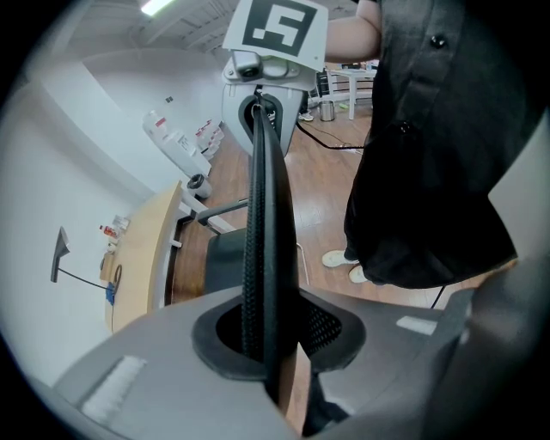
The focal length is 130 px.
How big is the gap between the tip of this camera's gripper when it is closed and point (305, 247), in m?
0.984

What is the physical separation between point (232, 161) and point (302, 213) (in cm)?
158.9

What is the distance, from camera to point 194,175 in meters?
1.650

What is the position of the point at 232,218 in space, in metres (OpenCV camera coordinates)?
(-0.484, 0.001, 1.449)

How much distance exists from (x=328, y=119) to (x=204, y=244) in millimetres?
2695

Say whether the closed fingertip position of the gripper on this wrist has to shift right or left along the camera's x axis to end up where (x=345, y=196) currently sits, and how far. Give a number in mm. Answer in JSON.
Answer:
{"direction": "right", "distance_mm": 666}

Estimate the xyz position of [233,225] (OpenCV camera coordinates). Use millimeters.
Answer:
(-456, 78, 1394)

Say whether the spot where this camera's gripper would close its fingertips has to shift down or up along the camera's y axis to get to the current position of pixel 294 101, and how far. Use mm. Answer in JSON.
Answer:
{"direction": "up", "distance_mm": 185}

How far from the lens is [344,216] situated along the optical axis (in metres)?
1.044

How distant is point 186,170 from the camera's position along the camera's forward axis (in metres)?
1.797

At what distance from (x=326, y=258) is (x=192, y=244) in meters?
1.548

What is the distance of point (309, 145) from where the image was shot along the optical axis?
1.592 meters

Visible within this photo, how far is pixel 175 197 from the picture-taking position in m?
0.611

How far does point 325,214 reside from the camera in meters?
1.108

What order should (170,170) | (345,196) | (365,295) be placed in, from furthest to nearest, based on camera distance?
(170,170)
(345,196)
(365,295)

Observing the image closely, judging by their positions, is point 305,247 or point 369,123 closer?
point 305,247

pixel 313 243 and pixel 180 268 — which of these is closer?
pixel 313 243

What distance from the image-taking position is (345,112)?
180.4cm

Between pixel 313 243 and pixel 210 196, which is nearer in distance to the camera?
pixel 313 243

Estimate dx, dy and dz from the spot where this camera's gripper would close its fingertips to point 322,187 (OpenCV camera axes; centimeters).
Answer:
(47.8, -36.4, 112.2)

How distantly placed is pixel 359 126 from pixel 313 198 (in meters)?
1.546

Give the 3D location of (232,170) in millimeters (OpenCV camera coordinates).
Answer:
(-657, -756, 1904)

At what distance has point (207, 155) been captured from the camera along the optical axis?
231.7 centimetres

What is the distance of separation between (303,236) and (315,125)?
6.276 ft

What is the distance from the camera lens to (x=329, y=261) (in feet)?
2.990

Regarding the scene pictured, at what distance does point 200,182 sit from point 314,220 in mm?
1509

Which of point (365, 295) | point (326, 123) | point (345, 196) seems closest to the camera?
point (365, 295)
